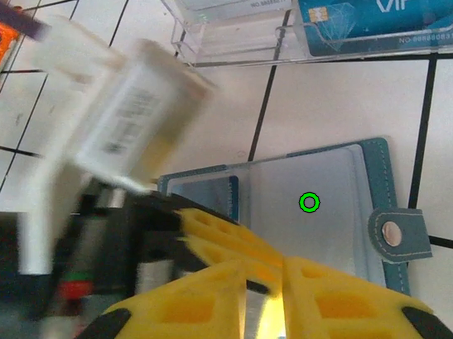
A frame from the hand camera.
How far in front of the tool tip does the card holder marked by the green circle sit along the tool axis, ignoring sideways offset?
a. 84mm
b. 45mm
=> a
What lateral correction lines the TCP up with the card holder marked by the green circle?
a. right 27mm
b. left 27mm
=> a
